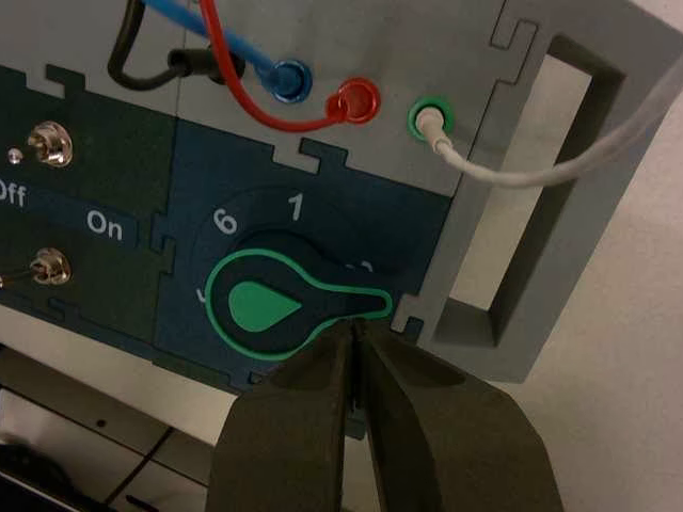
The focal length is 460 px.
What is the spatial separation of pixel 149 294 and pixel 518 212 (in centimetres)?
17.2

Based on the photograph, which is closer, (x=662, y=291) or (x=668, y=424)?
(x=662, y=291)

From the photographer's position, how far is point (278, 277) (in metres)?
0.149

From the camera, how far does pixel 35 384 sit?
0.483 m

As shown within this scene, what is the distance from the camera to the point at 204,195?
0.164 metres

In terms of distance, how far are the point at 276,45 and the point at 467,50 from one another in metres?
0.058

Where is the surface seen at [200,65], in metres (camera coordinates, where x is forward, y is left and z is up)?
(0.123, 0.039, 0.053)

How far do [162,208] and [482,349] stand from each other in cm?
12.9

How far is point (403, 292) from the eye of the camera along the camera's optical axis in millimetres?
162

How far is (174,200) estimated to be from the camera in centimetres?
16.7

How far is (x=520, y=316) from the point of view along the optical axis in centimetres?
15.7

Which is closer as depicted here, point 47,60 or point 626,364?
point 47,60

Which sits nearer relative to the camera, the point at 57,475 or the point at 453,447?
the point at 453,447

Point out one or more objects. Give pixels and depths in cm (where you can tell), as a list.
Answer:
- grey handle (560, 192)
- knob (279, 309): 15.0 cm

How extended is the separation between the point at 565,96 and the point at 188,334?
17.9 cm

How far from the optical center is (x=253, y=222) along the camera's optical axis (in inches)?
6.46

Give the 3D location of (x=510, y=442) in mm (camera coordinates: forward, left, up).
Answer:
(72, -26, -29)

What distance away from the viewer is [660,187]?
208 mm
